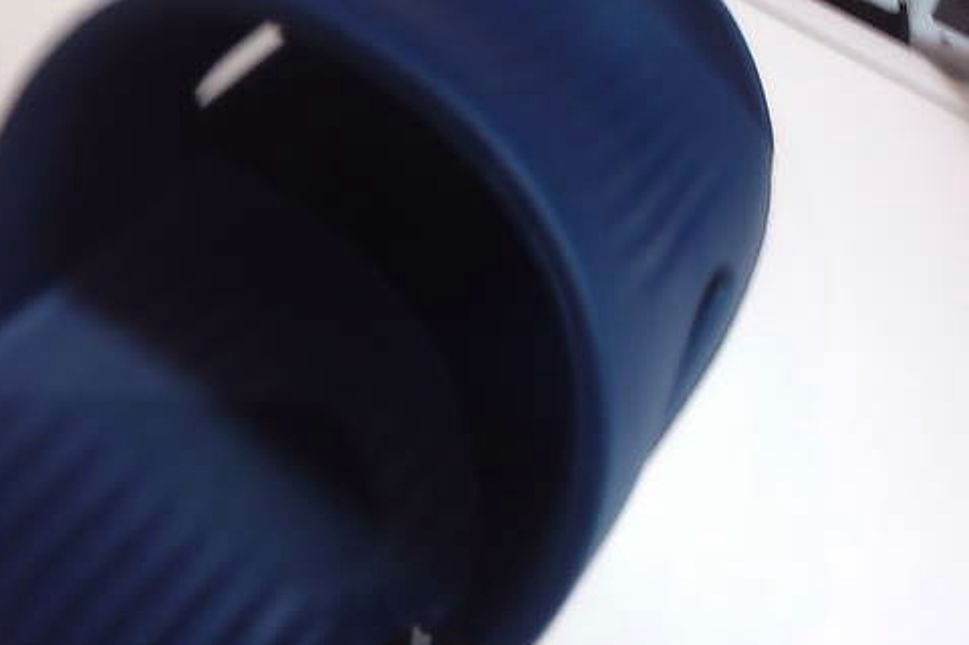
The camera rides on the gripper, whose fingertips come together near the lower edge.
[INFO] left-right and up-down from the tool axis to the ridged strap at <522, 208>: Right 1 centimetre and up 3 centimetres.
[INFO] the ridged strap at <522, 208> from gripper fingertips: 5 centimetres.
